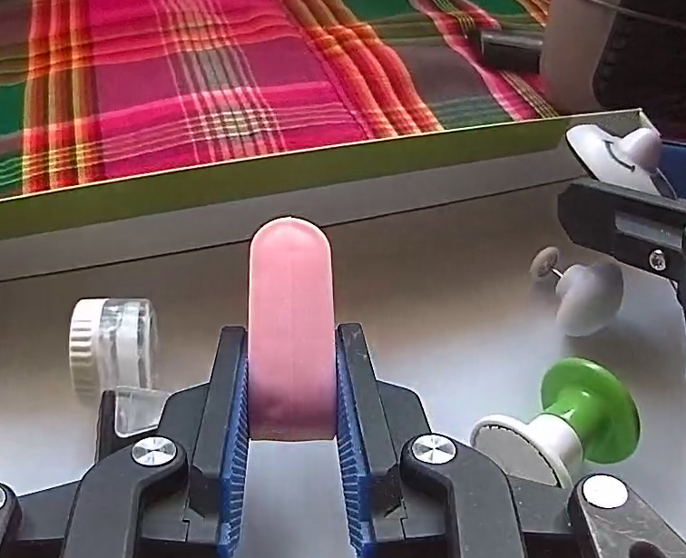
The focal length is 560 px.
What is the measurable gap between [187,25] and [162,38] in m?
0.015

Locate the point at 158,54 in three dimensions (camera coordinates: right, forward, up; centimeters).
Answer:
(-7.8, 21.6, 9.5)

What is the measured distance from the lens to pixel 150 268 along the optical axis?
0.156 m

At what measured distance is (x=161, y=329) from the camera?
14.8 cm

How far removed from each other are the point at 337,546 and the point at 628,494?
3.00 inches

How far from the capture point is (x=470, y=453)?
84mm

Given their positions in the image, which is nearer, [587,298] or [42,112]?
[587,298]

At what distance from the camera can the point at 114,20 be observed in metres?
0.223

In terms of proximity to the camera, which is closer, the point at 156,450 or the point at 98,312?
the point at 156,450

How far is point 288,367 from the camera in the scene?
10.8 centimetres

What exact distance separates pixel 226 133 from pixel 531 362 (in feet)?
0.419

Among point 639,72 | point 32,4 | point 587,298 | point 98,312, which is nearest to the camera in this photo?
point 98,312

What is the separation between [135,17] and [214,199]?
142mm

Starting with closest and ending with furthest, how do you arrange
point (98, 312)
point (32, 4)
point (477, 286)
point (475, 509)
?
point (475, 509) → point (98, 312) → point (477, 286) → point (32, 4)

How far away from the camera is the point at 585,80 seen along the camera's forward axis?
0.201 metres

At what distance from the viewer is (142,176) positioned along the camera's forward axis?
13.2 cm

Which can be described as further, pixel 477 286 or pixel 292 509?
pixel 477 286

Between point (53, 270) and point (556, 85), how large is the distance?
0.668ft

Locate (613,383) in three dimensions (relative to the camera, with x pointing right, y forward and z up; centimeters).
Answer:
(6.6, 12.3, -2.7)

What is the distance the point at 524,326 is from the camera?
0.546 ft

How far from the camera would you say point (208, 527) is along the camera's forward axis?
0.072 metres

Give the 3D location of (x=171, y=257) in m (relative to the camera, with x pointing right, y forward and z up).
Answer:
(-0.050, 0.159, 0.006)

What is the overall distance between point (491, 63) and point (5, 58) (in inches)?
8.87
